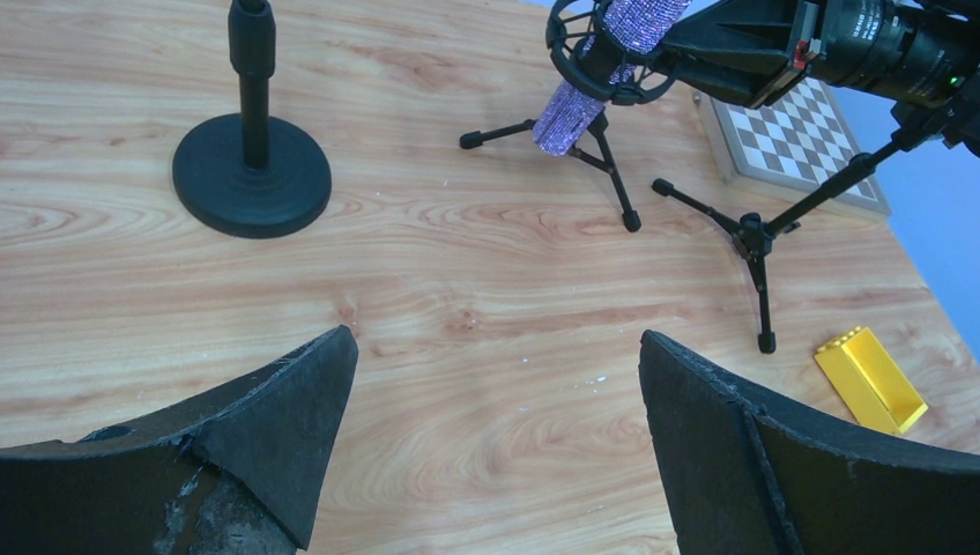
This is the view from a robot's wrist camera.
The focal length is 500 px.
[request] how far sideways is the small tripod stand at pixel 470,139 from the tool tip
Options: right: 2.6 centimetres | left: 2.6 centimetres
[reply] left: 2.6 centimetres
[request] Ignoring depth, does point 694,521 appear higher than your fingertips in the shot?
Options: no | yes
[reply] no
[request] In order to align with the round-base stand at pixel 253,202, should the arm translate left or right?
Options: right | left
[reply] left
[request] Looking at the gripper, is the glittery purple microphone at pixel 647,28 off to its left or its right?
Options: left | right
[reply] right
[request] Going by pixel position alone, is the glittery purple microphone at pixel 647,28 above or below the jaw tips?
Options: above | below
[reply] above
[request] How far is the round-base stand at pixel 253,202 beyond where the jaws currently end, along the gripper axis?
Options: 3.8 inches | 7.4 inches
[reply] 7.4 inches
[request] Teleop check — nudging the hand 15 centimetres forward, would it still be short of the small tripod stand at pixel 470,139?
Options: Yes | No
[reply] Yes
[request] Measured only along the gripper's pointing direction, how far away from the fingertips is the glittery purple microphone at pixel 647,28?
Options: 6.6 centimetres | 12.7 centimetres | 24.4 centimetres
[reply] 24.4 centimetres
